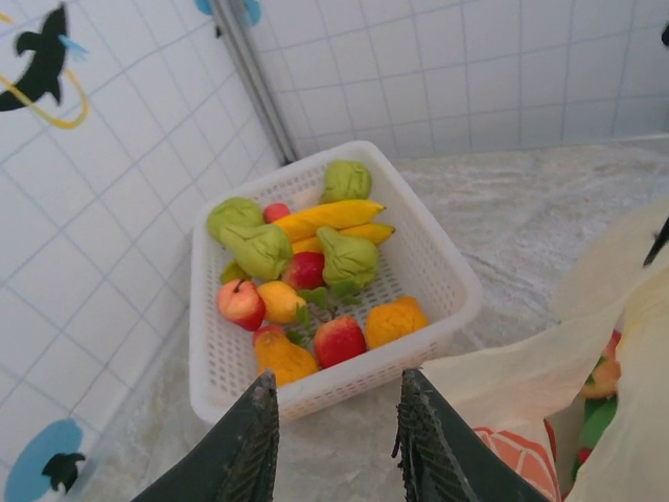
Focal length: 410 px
Say how far the tool tip is from the white basket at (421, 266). I need it in cm. Format: JSON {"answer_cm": 36.2}
How far laterally do the gripper fingers have to travel to be aligned with the banana at (340, 214) in cm? Format: JSON Count right as positive. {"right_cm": 0.6}
In the direction the gripper is pointing, how far off is the banana at (340, 214) in cm? Format: JSON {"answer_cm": 41.0}
